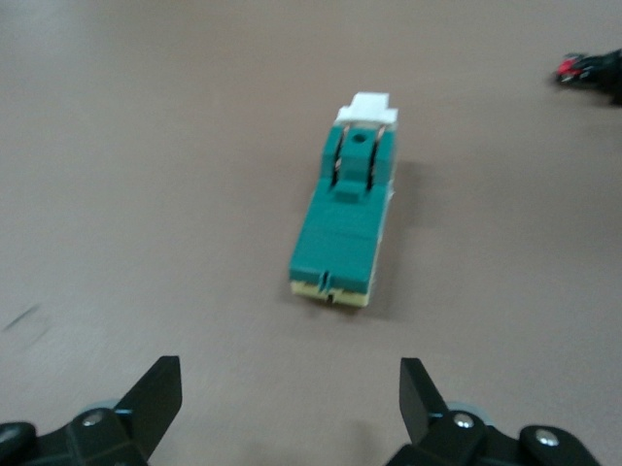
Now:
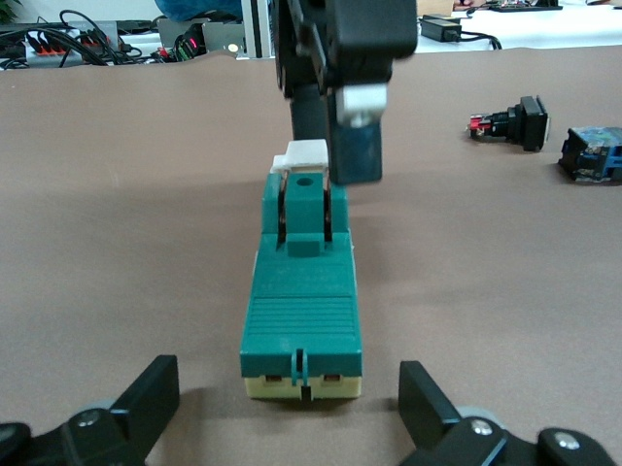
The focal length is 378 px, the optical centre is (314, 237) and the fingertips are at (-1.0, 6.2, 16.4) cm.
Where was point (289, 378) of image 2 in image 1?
[317, 288]
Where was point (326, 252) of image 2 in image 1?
[363, 201]
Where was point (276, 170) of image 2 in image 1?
[339, 122]
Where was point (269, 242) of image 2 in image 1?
[323, 185]
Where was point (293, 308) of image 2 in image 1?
[329, 241]
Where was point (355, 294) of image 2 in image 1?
[377, 237]
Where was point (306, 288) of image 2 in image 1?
[341, 228]
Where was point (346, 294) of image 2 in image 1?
[369, 237]
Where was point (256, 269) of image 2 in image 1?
[310, 206]
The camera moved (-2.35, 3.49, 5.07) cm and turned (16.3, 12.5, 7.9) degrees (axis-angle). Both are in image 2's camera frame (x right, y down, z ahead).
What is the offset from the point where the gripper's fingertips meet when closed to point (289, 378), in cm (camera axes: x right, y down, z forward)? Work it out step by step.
Same point in image 1: (317, 288)
Lens distortion: small
With the camera's turn undone = (317, 288) rotated by (-16.3, -12.5, -7.9) degrees = (246, 413)
Shift in x = 246 - 289 = -43 px
Pixels from centre = 246 - 314 = -68 px
Depth = (focal length * move right - pixels from centre * move ahead) / shift = (378 * (-2.35) - (-68) * 5.07) / (-43) = (-888.3 - (-344.76)) / (-43) = -543.54 / (-43) = 12.6 cm
Right of the camera = (x - centre x) * depth / focal length = (289 - 314) * 12.6 / 378 = -0.8 cm
Down from the camera = (y - centre y) * depth / focal length = (378 - 237) * 12.6 / 378 = 4.7 cm
From the fingertips = (right, down, depth) - fingertips = (-0.8, 4.7, 12.6) - (-1.0, 6.2, 16.4) = (0.2, -1.5, -3.8) cm
Between the fingers? maybe
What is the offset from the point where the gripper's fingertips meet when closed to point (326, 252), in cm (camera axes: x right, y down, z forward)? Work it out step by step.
Same point in image 1: (363, 201)
Lens distortion: small
With the camera's turn undone = (363, 201) rotated by (-16.3, -12.5, -7.9) degrees = (282, 309)
Shift in y = 309 - 252 = 57 px
Pixels from centre = 309 - 237 = 72 px
Depth = (focal length * move down - pixels from centre * move ahead) / shift = (378 * 3.49 - 72 * 5.07) / 57 = (1319.22 - 365.04) / 57 = 954.18 / 57 = 16.7 cm
Right of the camera = (x - centre x) * depth / focal length = (326 - 314) * 16.7 / 378 = 0.5 cm
Down from the camera = (y - centre y) * depth / focal length = (252 - 237) * 16.7 / 378 = 0.7 cm
From the fingertips = (right, down, depth) - fingertips = (0.5, 0.7, 16.7) - (-1.0, 6.2, 16.4) = (1.5, -5.5, 0.3) cm
Between the fingers? no
